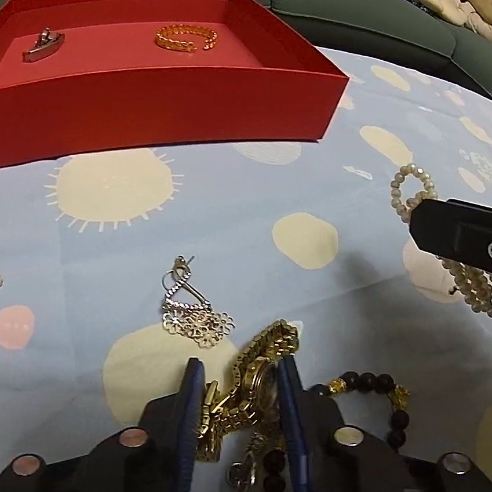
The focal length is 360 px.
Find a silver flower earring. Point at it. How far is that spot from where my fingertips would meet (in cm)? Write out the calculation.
Where the fingertips would meet: at (243, 374), depth ≈ 13.1 cm
Silver flower earring: at (193, 306), depth ≈ 14.2 cm
Ahead = object depth − fingertip depth = 14.2 − 13.1 = 1.1 cm
Right of the fingertips ≈ -2.0 cm
Down from the fingertips ≈ -2.5 cm
Straight-line distance = √(ahead² + right² + down²) = √(1.1² + (-2.0)² + (-2.5)²) = 3.4 cm
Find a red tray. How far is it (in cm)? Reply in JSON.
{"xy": [125, 105], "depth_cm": 15.8}
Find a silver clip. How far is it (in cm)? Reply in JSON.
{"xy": [43, 47], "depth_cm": 22.5}
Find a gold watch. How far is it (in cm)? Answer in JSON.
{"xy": [261, 364], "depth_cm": 12.6}
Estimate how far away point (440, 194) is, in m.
0.227
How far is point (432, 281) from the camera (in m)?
0.178
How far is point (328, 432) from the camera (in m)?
0.080
